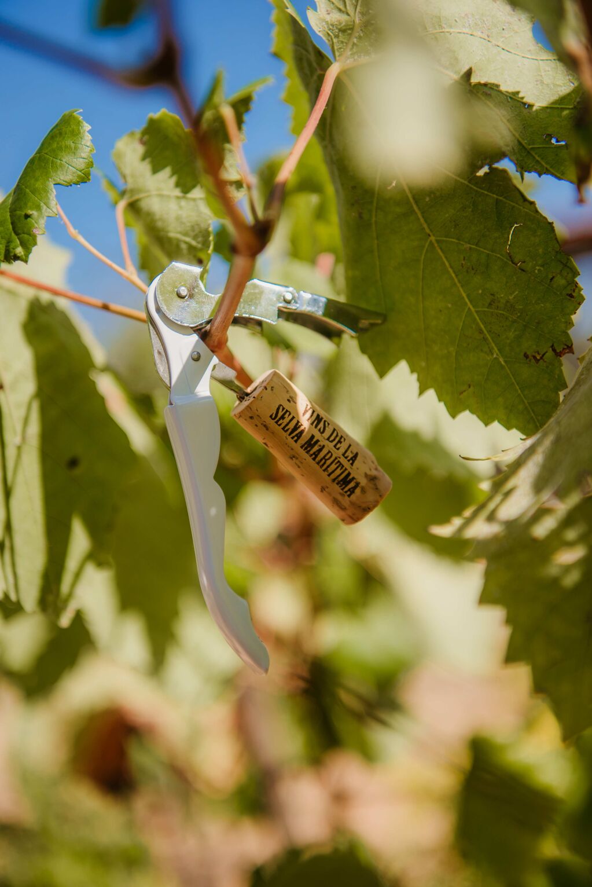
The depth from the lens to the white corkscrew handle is 22.1 centimeters.
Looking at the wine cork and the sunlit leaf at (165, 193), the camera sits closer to the wine cork.
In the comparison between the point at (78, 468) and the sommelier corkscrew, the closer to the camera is the sommelier corkscrew.
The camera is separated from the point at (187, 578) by 39.7 centimeters.
